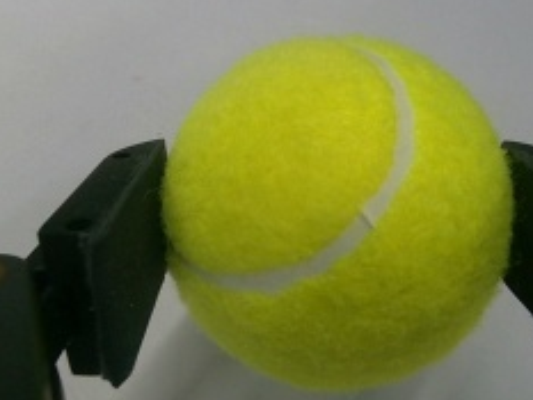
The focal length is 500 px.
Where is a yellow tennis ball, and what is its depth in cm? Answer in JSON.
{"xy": [335, 213], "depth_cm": 6.1}
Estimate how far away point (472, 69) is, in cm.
21.0
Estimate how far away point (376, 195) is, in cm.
6.1
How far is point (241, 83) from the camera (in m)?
0.071
